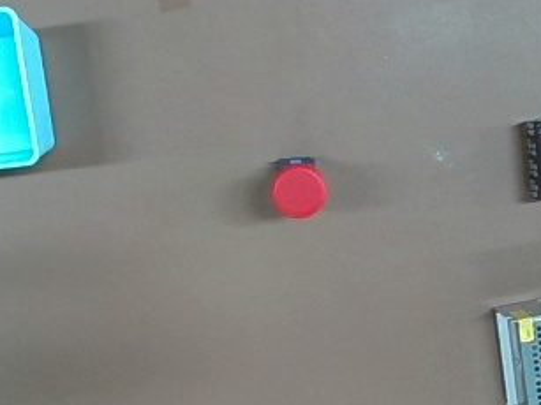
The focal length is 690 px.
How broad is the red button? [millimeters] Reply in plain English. Somewhere near 38 mm.
